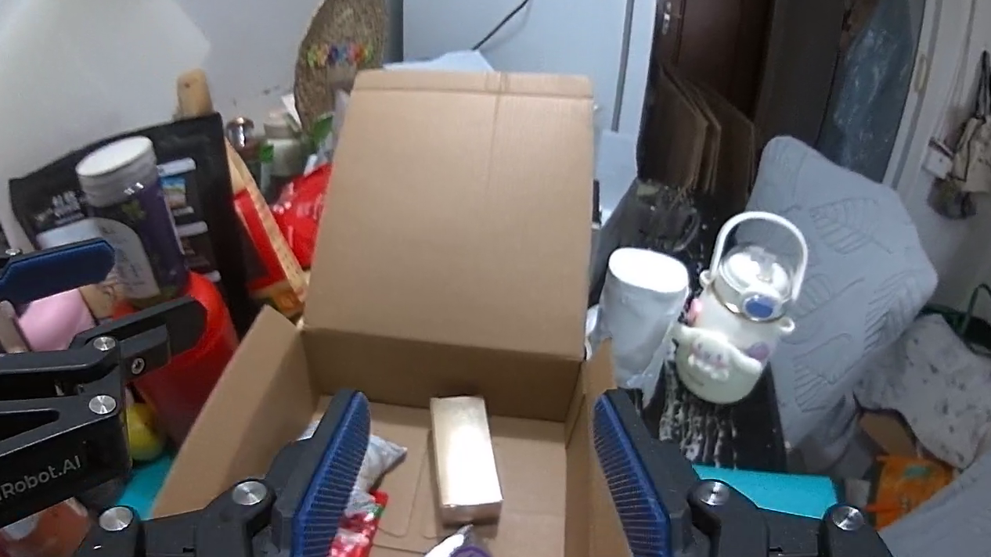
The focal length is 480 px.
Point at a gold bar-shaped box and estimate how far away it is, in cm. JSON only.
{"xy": [465, 472], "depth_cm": 33.2}
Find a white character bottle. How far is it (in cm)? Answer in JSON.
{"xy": [735, 331], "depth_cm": 39.4}
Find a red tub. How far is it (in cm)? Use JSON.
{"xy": [195, 362], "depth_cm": 30.4}
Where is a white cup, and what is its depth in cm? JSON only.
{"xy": [641, 315], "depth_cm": 41.7}
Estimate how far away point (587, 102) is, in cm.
40.9
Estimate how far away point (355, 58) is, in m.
0.64
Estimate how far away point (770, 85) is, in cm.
294.5
